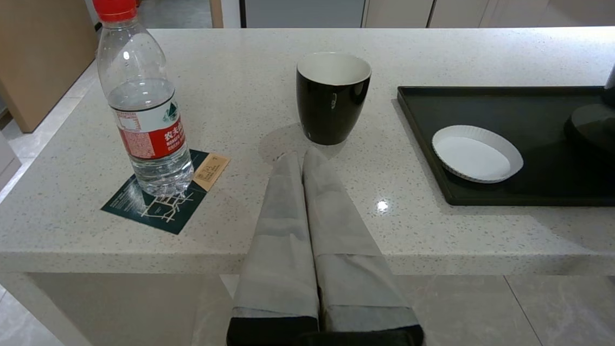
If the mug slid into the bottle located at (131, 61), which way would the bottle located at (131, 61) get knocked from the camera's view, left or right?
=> left
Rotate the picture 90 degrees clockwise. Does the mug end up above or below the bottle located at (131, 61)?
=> below
